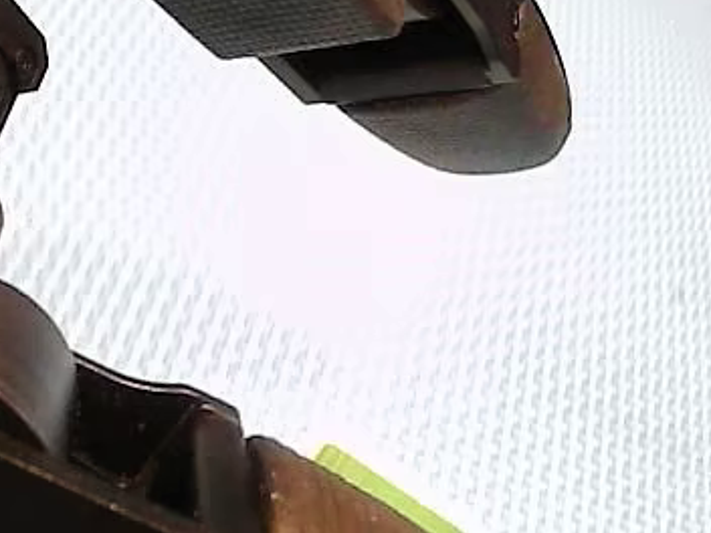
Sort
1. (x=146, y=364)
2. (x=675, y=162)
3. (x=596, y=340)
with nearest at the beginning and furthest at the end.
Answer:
(x=146, y=364)
(x=596, y=340)
(x=675, y=162)

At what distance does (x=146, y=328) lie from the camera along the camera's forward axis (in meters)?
0.265

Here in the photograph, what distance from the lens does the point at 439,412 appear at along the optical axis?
0.285 metres

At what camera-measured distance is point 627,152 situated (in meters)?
0.404

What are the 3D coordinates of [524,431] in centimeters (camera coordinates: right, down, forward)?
(3.6, 3.5, 29.3)

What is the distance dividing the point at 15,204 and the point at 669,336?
0.169 m

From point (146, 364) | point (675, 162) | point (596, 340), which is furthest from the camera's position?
point (675, 162)

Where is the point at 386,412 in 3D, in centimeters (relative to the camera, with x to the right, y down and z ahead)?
(0.6, 3.0, 27.8)

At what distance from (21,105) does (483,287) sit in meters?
0.115

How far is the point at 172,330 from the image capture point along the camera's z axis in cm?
26.8

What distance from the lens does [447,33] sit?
0.457 ft

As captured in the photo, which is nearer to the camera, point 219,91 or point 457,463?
point 457,463

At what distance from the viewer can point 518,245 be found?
342 millimetres

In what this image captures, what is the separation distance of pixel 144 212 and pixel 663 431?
0.427ft

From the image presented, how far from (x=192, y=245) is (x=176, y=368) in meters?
0.036

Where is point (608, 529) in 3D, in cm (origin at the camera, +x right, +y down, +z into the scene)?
(5.4, 5.6, 28.2)

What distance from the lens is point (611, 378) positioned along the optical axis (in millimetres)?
320

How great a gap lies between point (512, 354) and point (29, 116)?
0.396ft

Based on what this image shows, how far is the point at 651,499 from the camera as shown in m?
0.295

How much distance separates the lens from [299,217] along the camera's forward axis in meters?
0.311

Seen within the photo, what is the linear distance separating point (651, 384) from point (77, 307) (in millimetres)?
142

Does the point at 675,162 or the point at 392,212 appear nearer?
the point at 392,212

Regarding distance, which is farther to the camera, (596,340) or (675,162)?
(675,162)
